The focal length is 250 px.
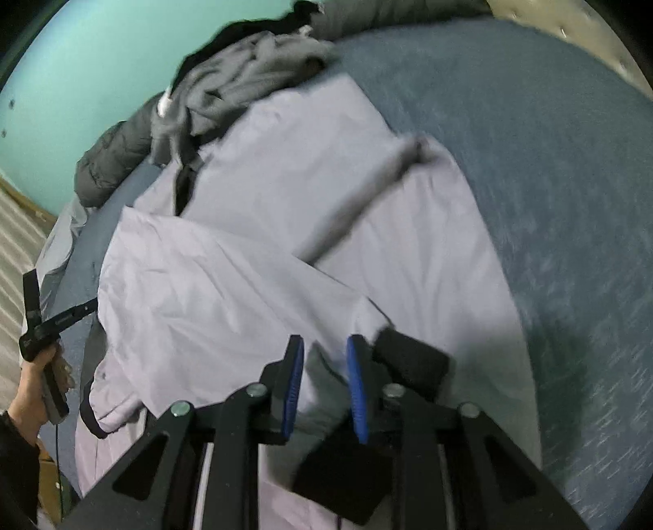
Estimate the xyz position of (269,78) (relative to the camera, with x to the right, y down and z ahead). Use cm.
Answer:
(-10.4, -37.3, 34.2)

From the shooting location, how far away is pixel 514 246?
112 mm

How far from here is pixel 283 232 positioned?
0.530 feet

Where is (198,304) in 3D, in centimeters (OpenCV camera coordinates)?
(-9.4, 1.7, 16.8)

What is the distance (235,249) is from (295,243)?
51mm

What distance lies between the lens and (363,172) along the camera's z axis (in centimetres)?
15.2

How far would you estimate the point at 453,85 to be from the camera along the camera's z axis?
205 mm

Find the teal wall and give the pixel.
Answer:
(102, 61)

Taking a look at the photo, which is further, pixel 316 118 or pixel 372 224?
pixel 316 118

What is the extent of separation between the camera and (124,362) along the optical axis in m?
0.174

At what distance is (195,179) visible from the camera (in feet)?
0.893

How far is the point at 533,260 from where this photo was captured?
0.103 metres

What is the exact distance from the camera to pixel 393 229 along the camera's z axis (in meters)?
0.140

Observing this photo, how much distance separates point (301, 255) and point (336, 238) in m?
0.024

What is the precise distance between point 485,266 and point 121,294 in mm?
376

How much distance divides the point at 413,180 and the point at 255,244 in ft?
0.376

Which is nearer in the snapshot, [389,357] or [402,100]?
[389,357]

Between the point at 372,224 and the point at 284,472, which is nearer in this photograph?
the point at 284,472
